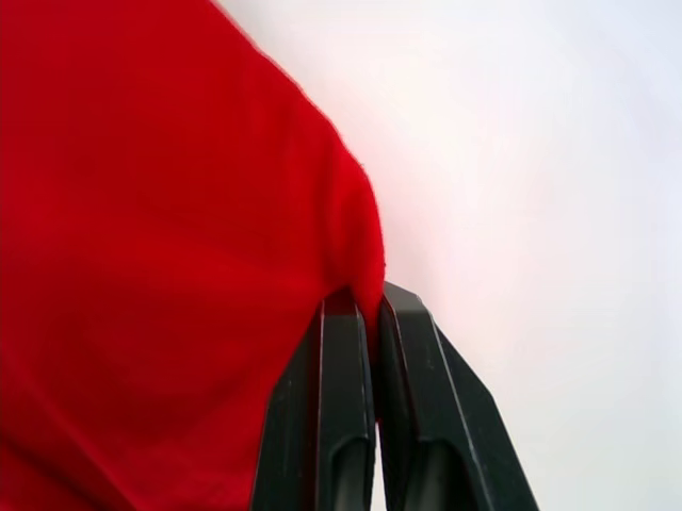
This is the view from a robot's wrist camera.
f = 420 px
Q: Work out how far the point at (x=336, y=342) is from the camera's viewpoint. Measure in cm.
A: 6.7
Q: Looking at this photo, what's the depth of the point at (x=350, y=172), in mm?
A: 102
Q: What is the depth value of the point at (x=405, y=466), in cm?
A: 6.0
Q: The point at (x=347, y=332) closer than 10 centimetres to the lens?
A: Yes.
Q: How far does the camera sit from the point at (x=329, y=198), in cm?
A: 9.8
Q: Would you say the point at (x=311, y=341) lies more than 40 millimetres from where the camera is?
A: Yes.
